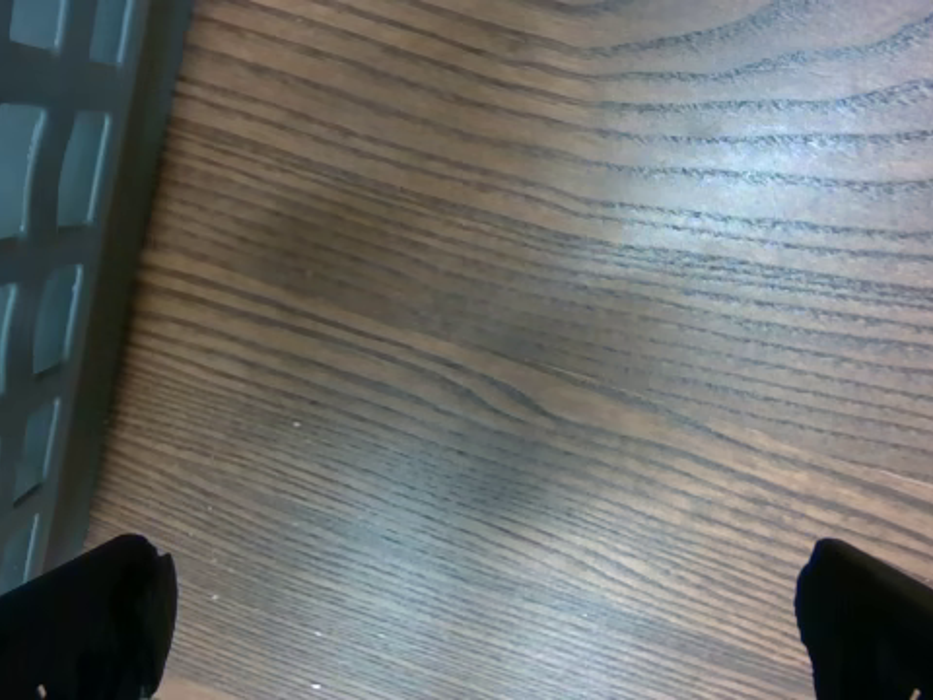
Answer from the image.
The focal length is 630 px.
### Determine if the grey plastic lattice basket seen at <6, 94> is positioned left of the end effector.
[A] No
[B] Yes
B

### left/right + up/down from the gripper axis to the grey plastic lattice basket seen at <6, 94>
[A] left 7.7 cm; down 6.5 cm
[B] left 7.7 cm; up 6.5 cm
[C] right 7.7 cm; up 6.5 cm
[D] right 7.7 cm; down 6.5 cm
B

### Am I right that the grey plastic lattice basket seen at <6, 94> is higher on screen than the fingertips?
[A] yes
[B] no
A

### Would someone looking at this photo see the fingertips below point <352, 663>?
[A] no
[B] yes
A

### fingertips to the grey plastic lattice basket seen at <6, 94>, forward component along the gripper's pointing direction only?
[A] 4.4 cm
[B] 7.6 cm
A

